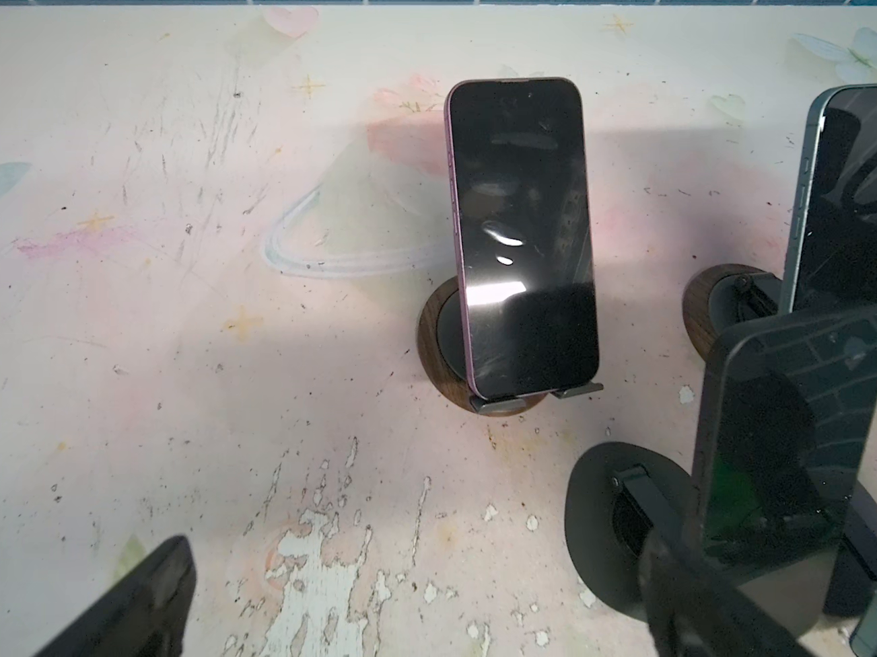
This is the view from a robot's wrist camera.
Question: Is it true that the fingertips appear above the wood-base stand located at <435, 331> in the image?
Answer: No.

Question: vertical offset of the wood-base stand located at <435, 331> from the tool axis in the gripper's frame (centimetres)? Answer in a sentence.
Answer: Shift 6.5 centimetres down.

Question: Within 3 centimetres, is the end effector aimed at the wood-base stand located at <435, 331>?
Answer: no

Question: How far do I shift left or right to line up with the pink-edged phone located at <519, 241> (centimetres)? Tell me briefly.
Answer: Best guess: 5.5 centimetres right.

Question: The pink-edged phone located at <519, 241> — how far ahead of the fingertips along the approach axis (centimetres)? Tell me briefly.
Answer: Around 15.0 centimetres forward.

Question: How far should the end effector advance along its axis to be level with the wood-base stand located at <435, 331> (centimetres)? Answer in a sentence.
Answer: That'd be 18.7 centimetres.

